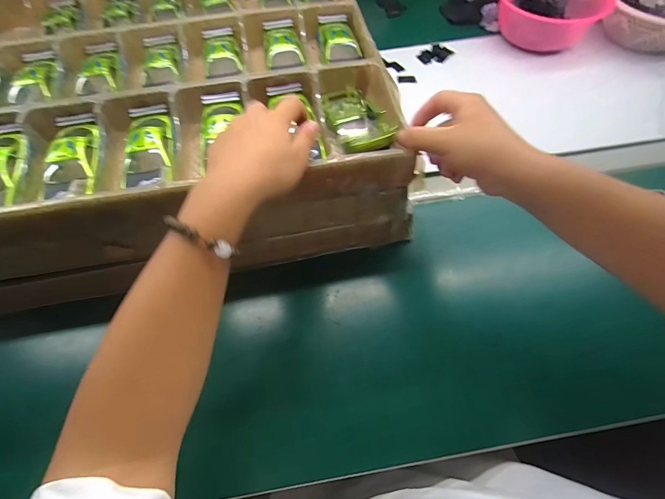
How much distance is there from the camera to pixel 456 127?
27.8cm

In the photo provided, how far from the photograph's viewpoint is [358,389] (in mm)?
558

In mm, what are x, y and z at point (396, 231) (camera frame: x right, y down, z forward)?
(79, -23, 399)

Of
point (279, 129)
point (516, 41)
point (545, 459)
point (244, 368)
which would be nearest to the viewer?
point (279, 129)

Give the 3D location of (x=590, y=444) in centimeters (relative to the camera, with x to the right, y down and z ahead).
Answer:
(27.4, 20.7, 34.4)

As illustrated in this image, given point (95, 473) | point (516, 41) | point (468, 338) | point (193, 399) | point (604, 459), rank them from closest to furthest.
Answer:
point (95, 473)
point (193, 399)
point (604, 459)
point (468, 338)
point (516, 41)

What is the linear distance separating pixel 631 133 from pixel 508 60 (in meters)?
0.519

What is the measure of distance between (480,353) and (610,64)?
0.691 meters

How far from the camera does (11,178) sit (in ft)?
1.094

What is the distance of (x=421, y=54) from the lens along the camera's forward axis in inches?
24.61

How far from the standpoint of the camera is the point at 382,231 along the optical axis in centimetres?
39.9

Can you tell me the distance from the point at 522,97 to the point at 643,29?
20.7cm

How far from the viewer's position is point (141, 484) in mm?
197

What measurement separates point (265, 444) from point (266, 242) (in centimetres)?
35.2

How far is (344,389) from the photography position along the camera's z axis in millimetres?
563

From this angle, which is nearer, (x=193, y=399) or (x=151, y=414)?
(x=151, y=414)

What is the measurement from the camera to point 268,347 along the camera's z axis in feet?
1.860

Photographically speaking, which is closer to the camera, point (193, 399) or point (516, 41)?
point (193, 399)

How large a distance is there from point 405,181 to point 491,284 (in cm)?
21.6

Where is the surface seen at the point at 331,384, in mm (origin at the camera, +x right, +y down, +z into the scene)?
(-2, 237, 568)

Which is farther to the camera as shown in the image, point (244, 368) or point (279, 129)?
point (244, 368)

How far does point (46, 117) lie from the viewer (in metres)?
0.363

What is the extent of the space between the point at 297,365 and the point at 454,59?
0.640m
